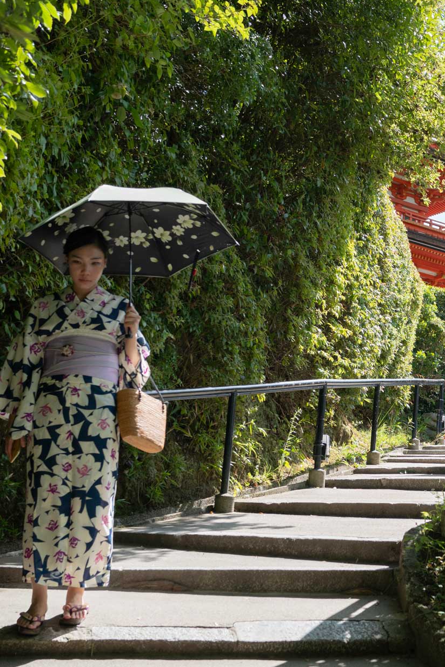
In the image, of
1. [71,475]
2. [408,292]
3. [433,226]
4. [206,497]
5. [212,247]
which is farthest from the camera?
[433,226]

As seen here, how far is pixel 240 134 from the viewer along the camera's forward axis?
751 centimetres

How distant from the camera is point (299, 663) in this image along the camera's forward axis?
333 cm

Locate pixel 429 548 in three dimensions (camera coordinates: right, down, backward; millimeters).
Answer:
(1030, 1070, -4113)

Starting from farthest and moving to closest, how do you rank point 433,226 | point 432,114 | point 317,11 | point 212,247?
point 433,226 → point 432,114 → point 317,11 → point 212,247

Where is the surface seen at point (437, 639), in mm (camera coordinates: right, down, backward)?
(864, 1226, -3295)

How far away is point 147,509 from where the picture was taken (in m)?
6.07

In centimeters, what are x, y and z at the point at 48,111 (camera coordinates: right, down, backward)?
(-90, -115, -442)

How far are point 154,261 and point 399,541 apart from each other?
198 cm

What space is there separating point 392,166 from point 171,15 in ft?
19.2

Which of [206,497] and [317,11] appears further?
[317,11]

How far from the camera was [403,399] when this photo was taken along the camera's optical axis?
39.2 ft

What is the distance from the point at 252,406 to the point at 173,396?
2279mm

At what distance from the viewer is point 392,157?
31.3ft

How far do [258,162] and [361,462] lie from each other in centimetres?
320

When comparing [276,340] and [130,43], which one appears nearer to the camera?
[130,43]

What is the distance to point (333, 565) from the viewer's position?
14.3ft

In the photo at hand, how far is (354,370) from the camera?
9.54m

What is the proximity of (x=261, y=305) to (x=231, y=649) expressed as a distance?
441cm

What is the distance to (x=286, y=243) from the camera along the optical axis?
26.4ft

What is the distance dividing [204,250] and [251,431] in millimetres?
3145

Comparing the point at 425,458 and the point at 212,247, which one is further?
the point at 425,458

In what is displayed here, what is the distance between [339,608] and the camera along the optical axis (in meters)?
3.87
